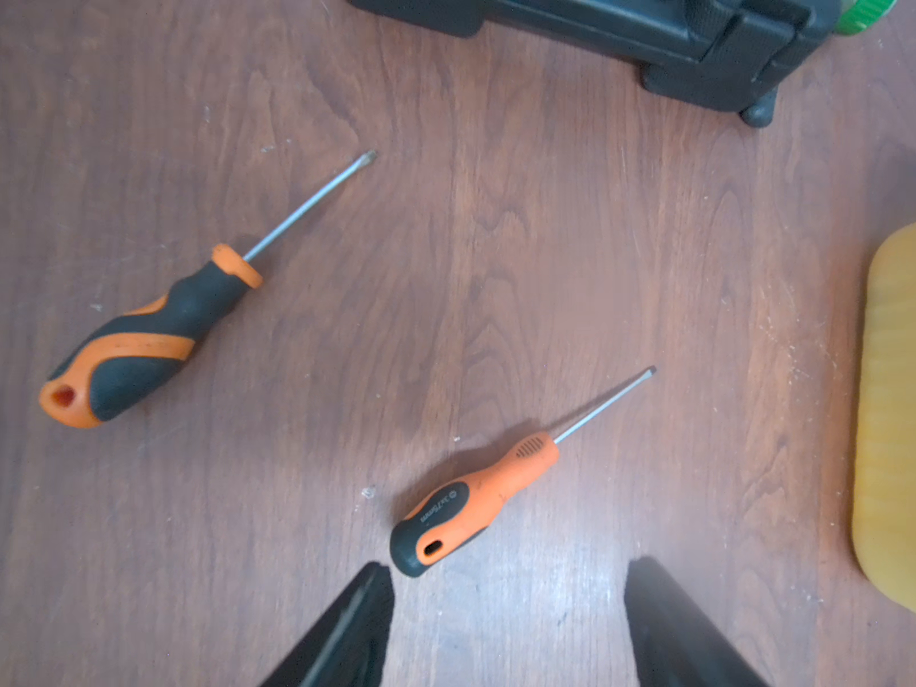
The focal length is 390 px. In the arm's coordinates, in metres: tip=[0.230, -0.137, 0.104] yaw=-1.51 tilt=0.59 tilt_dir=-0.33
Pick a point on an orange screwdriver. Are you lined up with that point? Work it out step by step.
Orange screwdriver: at (454, 513)
Spot straight below the gripper: (470, 492)
Offset right in the picture ≈ -0.007 m
Offset up in the picture ≈ -0.008 m
Picture right, in the arm's axes = (cos(yaw), sin(yaw)) = (cos(-1.51), sin(-1.51)) = (0.061, -0.998)
Picture up, in the arm's axes = (-sin(yaw), cos(yaw)) = (0.998, 0.061)
Move = offset right × picture right + offset up × picture up = -0.007 × (0.061, -0.998) + (-0.008) × (0.998, 0.061) = (-0.008, 0.006) m
Target = tip + move = (0.230, -0.137) + (-0.008, 0.006) = (0.222, -0.131) m
Length of the move = √((-0.008)² + 0.006²) = 0.010 m
Lined up (within 0.02 m)? 0.010 < 0.02, so yes
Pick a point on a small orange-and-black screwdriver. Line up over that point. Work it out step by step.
Small orange-and-black screwdriver: at (138, 349)
Spot straight below the gripper: (470, 492)
Offset right in the picture ≈ -0.122 m
Offset up in the picture ≈ 0.056 m
Picture right, in the arm's axes = (cos(yaw), sin(yaw)) = (cos(-1.51), sin(-1.51)) = (0.061, -0.998)
Picture up, in the arm's axes = (-sin(yaw), cos(yaw)) = (0.998, 0.061)
Move = offset right × picture right + offset up × picture up = -0.122 × (0.061, -0.998) + 0.056 × (0.998, 0.061) = (0.048, 0.125) m
Target = tip + move = (0.230, -0.137) + (0.048, 0.125) = (0.278, -0.012) m
Length of the move = √(0.048² + 0.125²) = 0.134 m
Lined up to begin with (within 0.02 m)? 0.134 ≥ 0.02, so no
